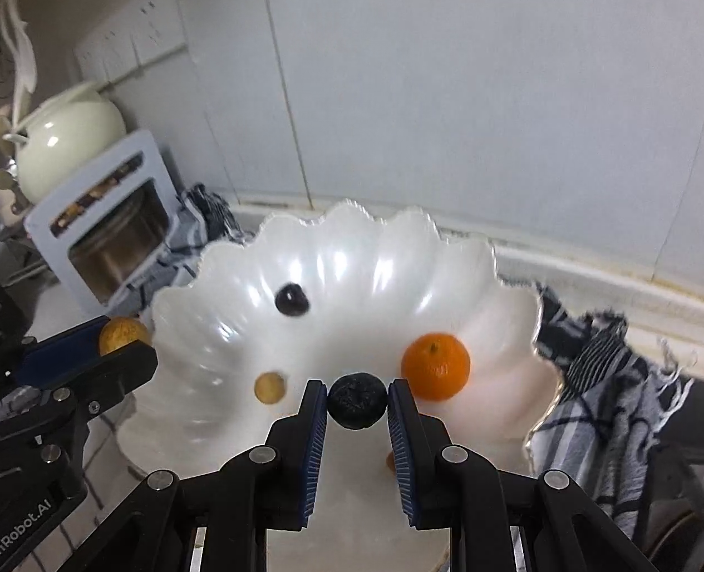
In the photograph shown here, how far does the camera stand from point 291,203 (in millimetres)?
357

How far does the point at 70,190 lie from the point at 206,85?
0.173 meters

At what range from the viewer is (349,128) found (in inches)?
10.48

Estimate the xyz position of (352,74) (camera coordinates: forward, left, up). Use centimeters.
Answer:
(22.9, 0.0, 16.4)

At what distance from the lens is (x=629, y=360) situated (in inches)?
6.86

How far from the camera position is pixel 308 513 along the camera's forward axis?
0.225 feet

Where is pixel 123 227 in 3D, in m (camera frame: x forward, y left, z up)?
(0.334, 0.268, 0.071)

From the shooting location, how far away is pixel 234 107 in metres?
0.293

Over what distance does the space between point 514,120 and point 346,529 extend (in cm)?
28.4

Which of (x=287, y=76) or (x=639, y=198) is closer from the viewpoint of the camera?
(x=639, y=198)

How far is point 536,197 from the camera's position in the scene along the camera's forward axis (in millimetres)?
235

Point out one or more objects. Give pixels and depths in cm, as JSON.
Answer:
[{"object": "small yellow-brown fruit", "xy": [270, 388], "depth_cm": 22.8}, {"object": "mandarin", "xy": [436, 366], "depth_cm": 20.6}, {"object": "dark wrinkled fruit", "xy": [356, 405], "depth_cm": 11.2}]

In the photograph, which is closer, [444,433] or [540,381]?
[444,433]

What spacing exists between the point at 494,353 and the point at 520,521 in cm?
16.9

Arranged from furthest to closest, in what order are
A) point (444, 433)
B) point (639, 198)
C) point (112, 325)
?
point (639, 198), point (112, 325), point (444, 433)

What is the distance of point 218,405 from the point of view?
232 mm

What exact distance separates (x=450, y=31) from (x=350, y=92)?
9.5 cm

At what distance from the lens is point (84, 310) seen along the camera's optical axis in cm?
29.1
